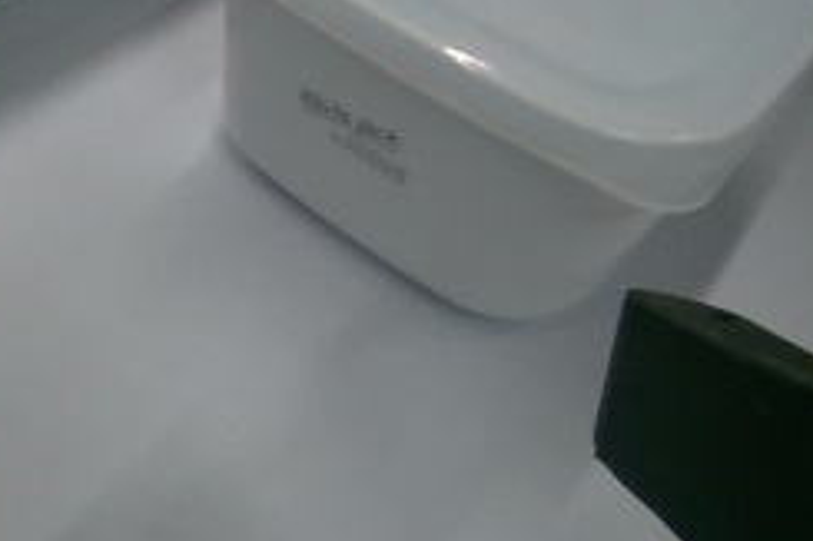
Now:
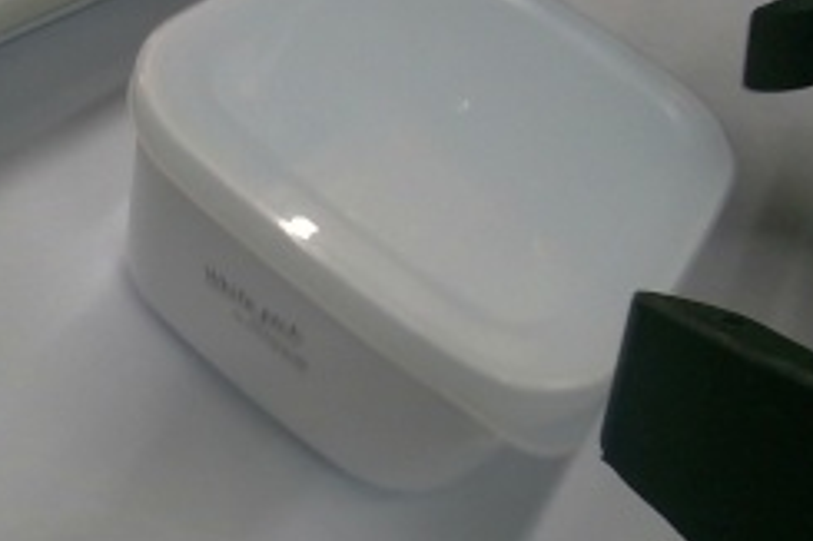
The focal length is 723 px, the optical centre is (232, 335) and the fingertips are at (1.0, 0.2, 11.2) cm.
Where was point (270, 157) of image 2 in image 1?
out of view
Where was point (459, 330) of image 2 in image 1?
[569, 87]
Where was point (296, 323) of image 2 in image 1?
[394, 126]
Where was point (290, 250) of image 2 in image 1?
[382, 32]
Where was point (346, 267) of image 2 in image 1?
[441, 39]
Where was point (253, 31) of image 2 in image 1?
out of view
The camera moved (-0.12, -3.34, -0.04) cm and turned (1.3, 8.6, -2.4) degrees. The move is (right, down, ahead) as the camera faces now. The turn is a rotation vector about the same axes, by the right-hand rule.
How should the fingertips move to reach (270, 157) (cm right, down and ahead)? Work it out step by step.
In image 1: out of view, so can't triangulate
Depth by eye ≈ 13.2 cm
Right of the camera = (x - centre x) × depth / focal length = (270 - 232) × 13.2 / 723 = 0.7 cm
Down from the camera = (y - centre y) × depth / focal length = (157 - 335) × 13.2 / 723 = -3.2 cm
Offset = (right, down, depth) - fingertips = (0.7, -3.2, 13.2) - (1.0, 0.2, 11.2) = (-0.3, -3.4, 2.0) cm
Is that point where the fingertips would close? no
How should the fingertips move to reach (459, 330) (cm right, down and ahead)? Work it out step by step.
In image 1: (569, 87)
Lens distortion: small
With the camera's turn undone = (569, 87) rotated by (-1.3, -8.6, 2.4) degrees = (452, 130)
Disparity in y = 130 - 330 = -200 px
Pixels from centre = 130 - 335 = -205 px
Depth = (focal length × move down - pixels from centre × move ahead) / disparity = (723 × (-3.34) - (-205) × (-0.04)) / (-200) = (-2414.82 - 8.2) / (-200) = -2423.02 / (-200) = 12.1 cm
Right of the camera = (x - centre x) × depth / focal length = (459 - 232) × 12.1 / 723 = 3.8 cm
Down from the camera = (y - centre y) × depth / focal length = (330 - 335) × 12.1 / 723 = -0.1 cm
Offset = (right, down, depth) - fingertips = (3.8, -0.1, 12.1) - (1.0, 0.2, 11.2) = (2.8, -0.3, 0.9) cm
Is that point where the fingertips would close? maybe
